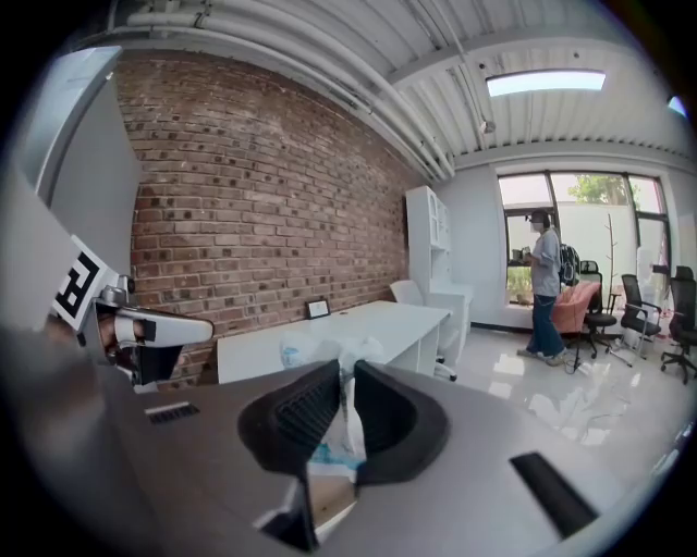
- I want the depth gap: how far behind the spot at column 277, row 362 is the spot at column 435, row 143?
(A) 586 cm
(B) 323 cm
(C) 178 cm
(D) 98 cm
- (D)
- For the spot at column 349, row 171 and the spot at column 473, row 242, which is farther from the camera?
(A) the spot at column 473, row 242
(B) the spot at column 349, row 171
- (A)
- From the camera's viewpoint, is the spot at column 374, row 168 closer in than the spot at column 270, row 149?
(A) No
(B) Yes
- (A)
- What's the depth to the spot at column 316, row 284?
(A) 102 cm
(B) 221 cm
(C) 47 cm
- (A)
